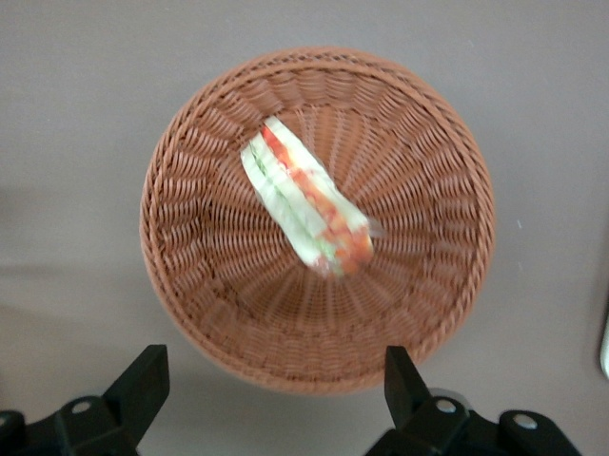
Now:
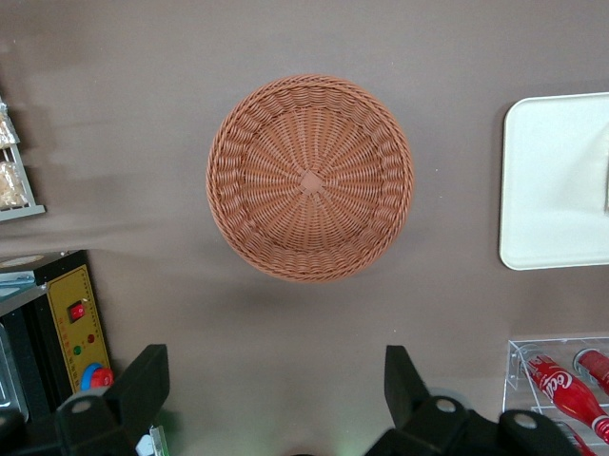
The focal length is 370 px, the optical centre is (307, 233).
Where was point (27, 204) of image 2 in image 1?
out of view
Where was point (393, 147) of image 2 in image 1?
[463, 187]
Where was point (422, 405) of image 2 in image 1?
on the gripper
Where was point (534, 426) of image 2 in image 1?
on the gripper
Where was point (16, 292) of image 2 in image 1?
out of view
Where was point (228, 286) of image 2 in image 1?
[178, 370]
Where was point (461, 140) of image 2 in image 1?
[568, 180]
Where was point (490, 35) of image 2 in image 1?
out of view
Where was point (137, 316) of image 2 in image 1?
[36, 401]
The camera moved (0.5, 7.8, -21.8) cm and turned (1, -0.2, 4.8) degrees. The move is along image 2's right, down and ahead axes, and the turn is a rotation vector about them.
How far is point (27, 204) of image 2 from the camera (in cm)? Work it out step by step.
In image 1: out of view, so can't triangulate
Depth by eye ≈ 57.4 cm
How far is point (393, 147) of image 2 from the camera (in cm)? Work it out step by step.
In image 1: (463, 187)
Lens distortion: small
Corrected for the turn = (463, 187) rotated by (-1, 0.2, -4.8) degrees = (460, 181)
Shift in x = 460 − 393 = 67 px
Pixels from centre = 460 − 307 = 153 px
Depth = (focal length × move right − pixels from centre × move ahead) / shift = (370 × 0.5 − 153 × (-21.8)) / 67 = (185 − (-3335.4)) / 67 = 3520.4 / 67 = 52.5 cm
